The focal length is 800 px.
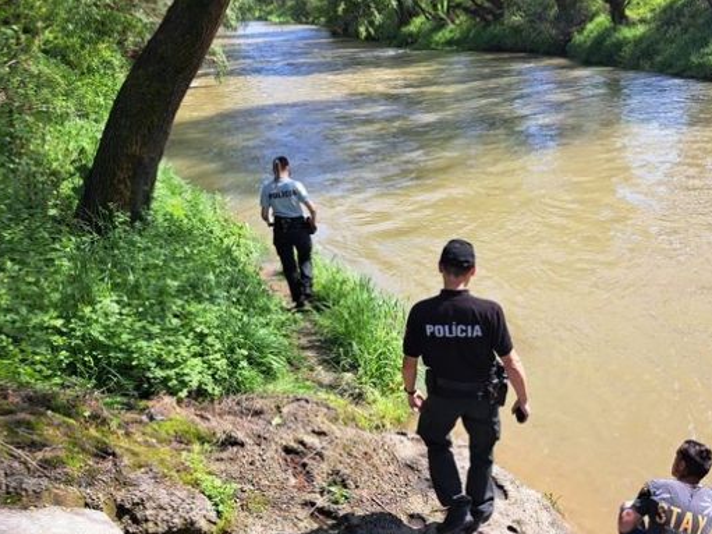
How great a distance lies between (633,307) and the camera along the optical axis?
8.53 metres

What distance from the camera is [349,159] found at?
56.3 feet

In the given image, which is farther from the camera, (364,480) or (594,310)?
(594,310)

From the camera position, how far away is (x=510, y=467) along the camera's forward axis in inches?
235

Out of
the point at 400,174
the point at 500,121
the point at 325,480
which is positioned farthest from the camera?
the point at 500,121

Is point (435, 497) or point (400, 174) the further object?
point (400, 174)

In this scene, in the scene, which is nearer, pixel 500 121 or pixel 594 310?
pixel 594 310

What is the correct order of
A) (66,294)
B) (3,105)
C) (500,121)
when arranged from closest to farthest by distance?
(66,294)
(3,105)
(500,121)

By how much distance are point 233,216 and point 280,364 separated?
272 inches

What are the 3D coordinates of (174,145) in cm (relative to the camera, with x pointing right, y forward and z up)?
(-442, 1998, 296)

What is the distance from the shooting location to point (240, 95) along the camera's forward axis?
2837 cm

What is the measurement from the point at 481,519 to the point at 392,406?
1.77m

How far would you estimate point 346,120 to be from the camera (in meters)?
21.9

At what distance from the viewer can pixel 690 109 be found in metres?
19.7

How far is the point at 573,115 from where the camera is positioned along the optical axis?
2016 cm

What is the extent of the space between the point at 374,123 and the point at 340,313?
14473 mm

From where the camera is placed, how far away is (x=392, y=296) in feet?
29.6

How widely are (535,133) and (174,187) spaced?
378 inches

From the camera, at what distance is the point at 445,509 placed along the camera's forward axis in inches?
194

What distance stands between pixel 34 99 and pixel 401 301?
15.4ft

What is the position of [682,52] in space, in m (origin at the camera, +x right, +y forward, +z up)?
(11.00, 26.84, 7.24)

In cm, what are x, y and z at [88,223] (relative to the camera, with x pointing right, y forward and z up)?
(-258, 789, 41)

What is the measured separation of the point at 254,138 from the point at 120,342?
50.0ft
